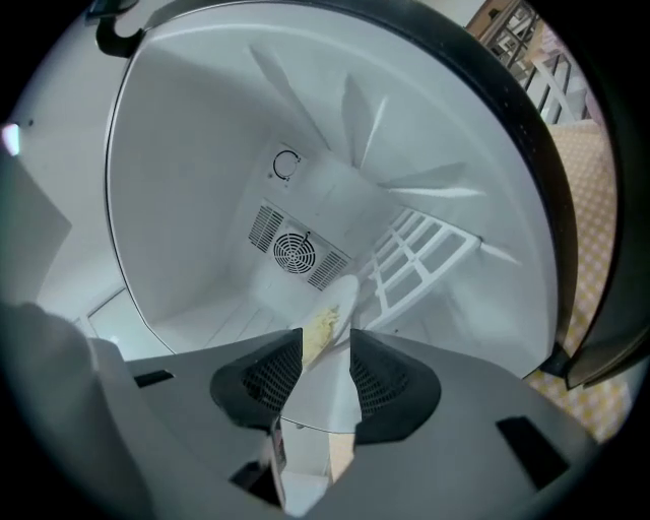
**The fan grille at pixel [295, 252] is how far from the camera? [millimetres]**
about 270 mm

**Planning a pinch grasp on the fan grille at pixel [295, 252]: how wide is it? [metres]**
about 0.081 m

